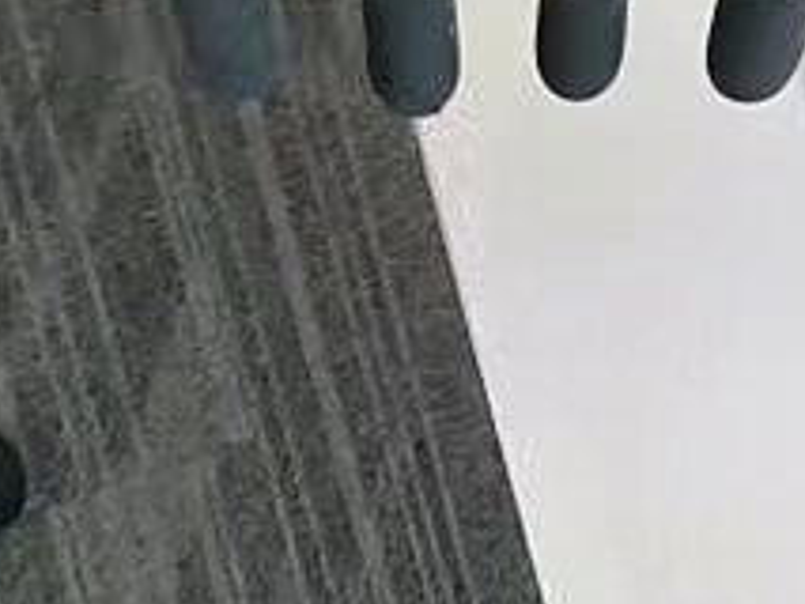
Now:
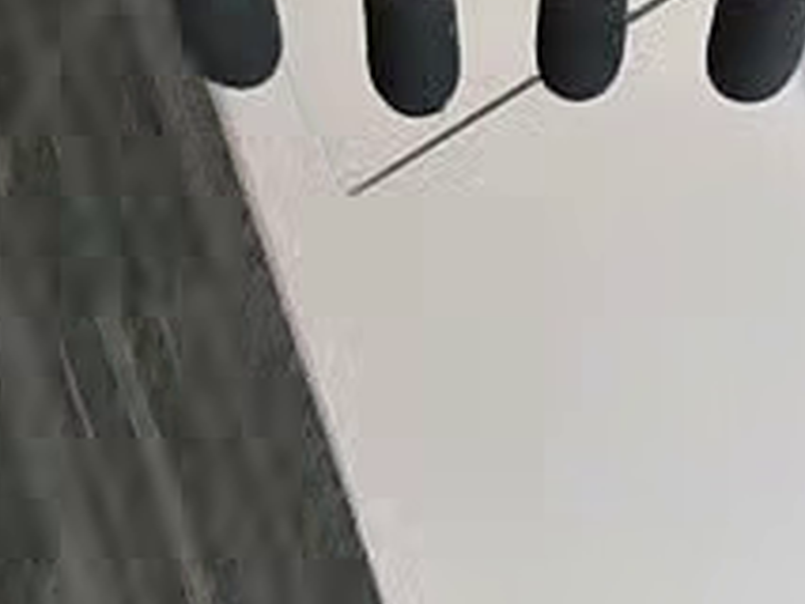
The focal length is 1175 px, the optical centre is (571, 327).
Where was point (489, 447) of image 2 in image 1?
[587, 206]
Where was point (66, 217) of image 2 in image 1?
out of view
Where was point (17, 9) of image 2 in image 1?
out of view
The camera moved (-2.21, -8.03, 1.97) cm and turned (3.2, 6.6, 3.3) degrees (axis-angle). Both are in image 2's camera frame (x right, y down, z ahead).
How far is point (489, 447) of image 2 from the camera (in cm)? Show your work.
Same point in image 1: (587, 206)
Lens distortion: small
Without the rotation = (587, 206) rotated by (-3.2, -6.6, -3.3) degrees = (446, 275)
Disparity in y = 275 − 447 = -172 px
Pixels from centre = 275 − 327 = -52 px
Depth = (focal length × move down − pixels from centre × move ahead) ÷ disparity = (1175 × (-8.03) − (-52) × 1.97) ÷ (-172) = (-9435.25 − (-102.44)) ÷ (-172) = -9332.81 ÷ (-172) = 54.3 cm
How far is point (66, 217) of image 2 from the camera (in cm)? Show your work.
Same point in image 1: out of view, so can't triangulate
Depth ≈ 58.8 cm
